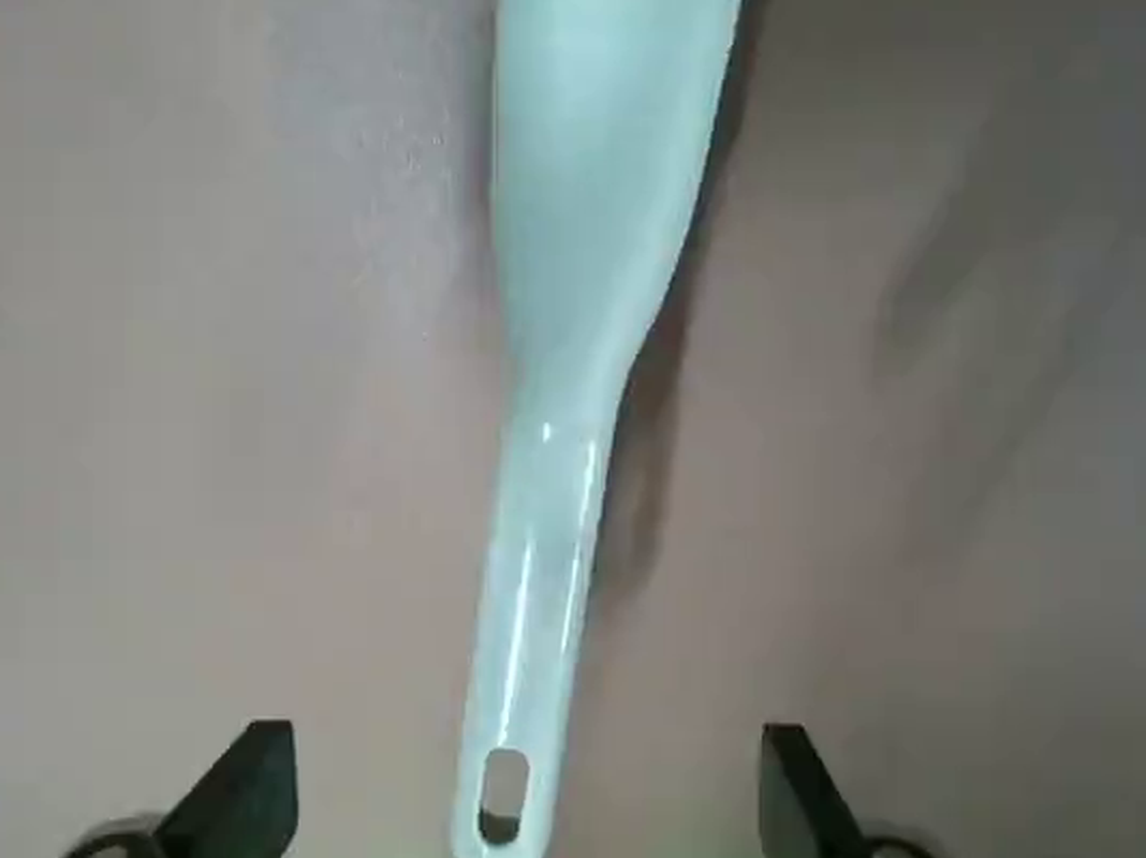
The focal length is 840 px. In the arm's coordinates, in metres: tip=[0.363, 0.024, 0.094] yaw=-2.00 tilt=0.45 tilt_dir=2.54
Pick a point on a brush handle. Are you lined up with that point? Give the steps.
Brush handle: at (552, 483)
Where the gripper would land: (557, 599)
Error right in the picture ≈ -0.001 m
Error up in the picture ≈ 0.022 m
Picture right, in the arm's axes = (cos(yaw), sin(yaw)) = (cos(-2.00), sin(-2.00)) = (-0.416, -0.909)
Picture up, in the arm's axes = (-sin(yaw), cos(yaw)) = (0.909, -0.416)
Move = error right · picture right + error up · picture up = -0.001 · (-0.416, -0.909) + 0.022 · (0.909, -0.416) = (0.020, -0.008) m
New position = tip + move = (0.363, 0.024) + (0.020, -0.008) = (0.383, 0.016) m
Distance to move = √(0.020² + (-0.008)²) = 0.022 m
Lined up (within 0.02 m)? 0.022 ≥ 0.02, so no
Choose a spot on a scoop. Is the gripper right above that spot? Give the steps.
Scoop: at (612, 28)
Where the gripper would land: (557, 599)
Error right in the picture ≈ 0.010 m
Error up in the picture ≈ 0.113 m
Picture right, in the arm's axes = (cos(yaw), sin(yaw)) = (cos(-2.00), sin(-2.00)) = (-0.416, -0.909)
Picture up, in the arm's axes = (-sin(yaw), cos(yaw)) = (0.909, -0.416)
Move = error right · picture right + error up · picture up = 0.010 · (-0.416, -0.909) + 0.113 · (0.909, -0.416) = (0.099, -0.056) m
New position = tip + move = (0.363, 0.024) + (0.099, -0.056) = (0.462, -0.032) m
Distance to move = √(0.099² + (-0.056)²) = 0.114 m
Lined up (within 0.02 m)? 0.114 ≥ 0.02, so no
